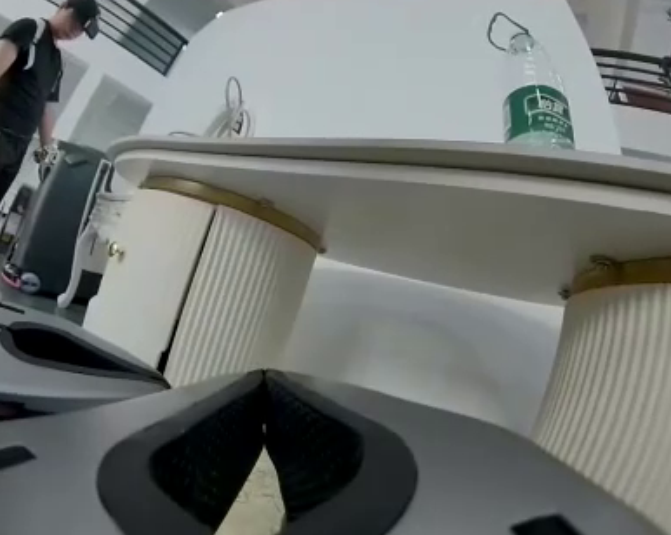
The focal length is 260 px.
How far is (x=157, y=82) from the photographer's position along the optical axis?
2.176 meters

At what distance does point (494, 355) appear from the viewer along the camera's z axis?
1.922 ft

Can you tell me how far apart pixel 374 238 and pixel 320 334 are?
1.475 feet

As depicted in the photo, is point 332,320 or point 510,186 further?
point 332,320

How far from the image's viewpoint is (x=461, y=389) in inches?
23.58

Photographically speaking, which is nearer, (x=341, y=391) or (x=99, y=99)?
(x=341, y=391)

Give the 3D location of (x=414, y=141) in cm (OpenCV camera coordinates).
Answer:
(6.2, -9.2, 18.7)

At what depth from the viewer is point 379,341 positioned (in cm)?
69.5

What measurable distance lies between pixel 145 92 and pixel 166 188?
3192mm

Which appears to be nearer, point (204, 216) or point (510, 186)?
point (510, 186)

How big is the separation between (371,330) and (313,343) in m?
0.174

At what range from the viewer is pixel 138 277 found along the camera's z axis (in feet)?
0.989

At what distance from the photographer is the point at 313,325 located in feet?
2.540

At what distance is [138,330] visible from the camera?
29.9 cm

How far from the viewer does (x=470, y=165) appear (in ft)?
0.596

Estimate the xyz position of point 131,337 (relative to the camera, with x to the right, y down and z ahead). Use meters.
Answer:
(-0.282, 0.109, 0.298)

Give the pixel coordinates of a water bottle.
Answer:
(541, 105)

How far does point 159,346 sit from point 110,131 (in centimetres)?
314.3
